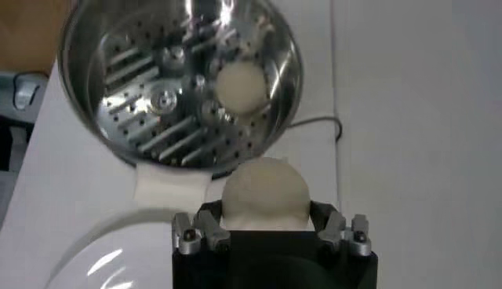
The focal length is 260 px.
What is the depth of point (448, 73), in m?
0.733
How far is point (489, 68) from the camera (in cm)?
77.5
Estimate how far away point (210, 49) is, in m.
0.411
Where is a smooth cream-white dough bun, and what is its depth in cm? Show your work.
Location: (241, 84)
Endpoints: (239, 61), (242, 114)
Span in the image = sqrt((242 - 239)^2 + (114 - 61)^2) = 53 px
Real span: about 7.6 cm
Depth = focal length * real span / span in the image = 260 * 7.6 / 53 = 37.3 cm
